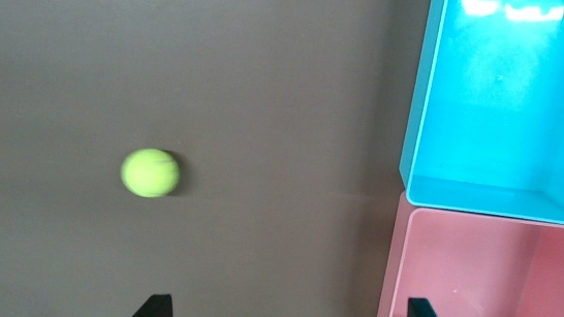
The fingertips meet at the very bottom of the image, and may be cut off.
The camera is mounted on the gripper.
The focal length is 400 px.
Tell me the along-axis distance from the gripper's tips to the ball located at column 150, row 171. Approximately 37.0 cm.
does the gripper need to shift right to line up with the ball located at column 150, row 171 nope
